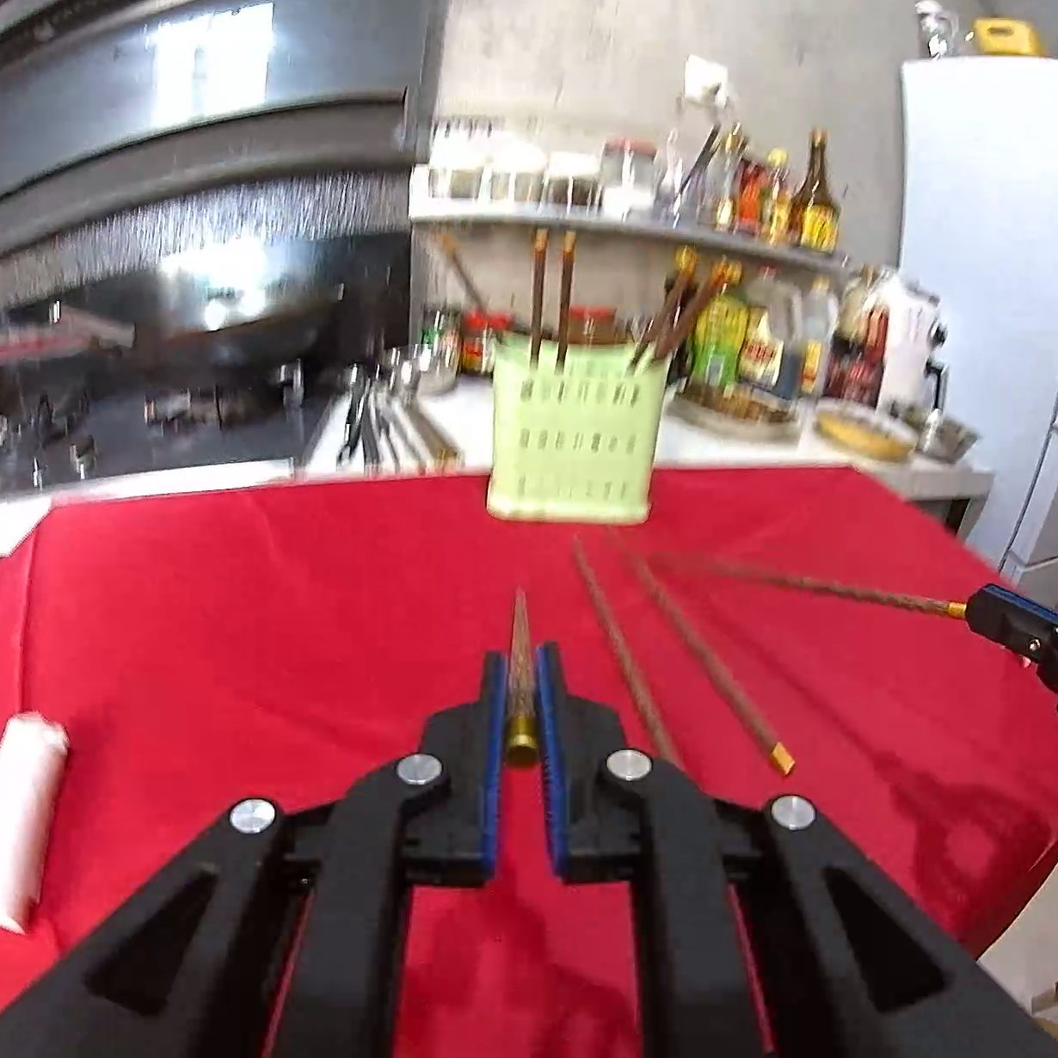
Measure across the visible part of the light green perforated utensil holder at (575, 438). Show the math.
Real size ≈ 13.3 cm
Edge pixels: (493, 426), (656, 437)
Size in the image = √((656 − 493)² + (437 − 426)²) = 163 px
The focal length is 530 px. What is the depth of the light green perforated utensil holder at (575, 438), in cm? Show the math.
Depth = focal length × real size / size in the image = 530 × 13.3 / 163 = 43.2 cm
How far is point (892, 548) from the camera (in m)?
0.424
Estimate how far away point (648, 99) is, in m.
0.684
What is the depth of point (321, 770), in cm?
22.2
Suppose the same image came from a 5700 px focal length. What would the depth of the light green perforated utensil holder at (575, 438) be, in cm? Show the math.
Depth = focal length × real size / size in the image = 5700 × 13.3 / 163 = 465.1 cm
